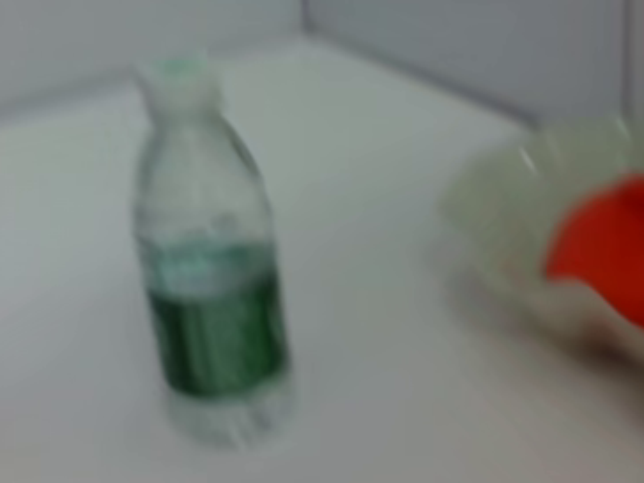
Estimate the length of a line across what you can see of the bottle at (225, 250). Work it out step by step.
True size ≈ 5.6 cm
Edges: (140, 261), (274, 245)
Apparent size = sqrt((274 - 140)^2 + (261 - 245)^2) = 135 px
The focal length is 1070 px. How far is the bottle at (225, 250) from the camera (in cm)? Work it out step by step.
Distance = focal length * true size / apparent size = 1070 * 5.6 / 135 = 44.4 cm
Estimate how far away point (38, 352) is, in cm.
57.2
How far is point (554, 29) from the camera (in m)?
0.709
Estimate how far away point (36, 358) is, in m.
0.568
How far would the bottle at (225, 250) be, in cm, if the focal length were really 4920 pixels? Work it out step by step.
Distance = focal length * true size / apparent size = 4920 * 5.6 / 135 = 204.1 cm
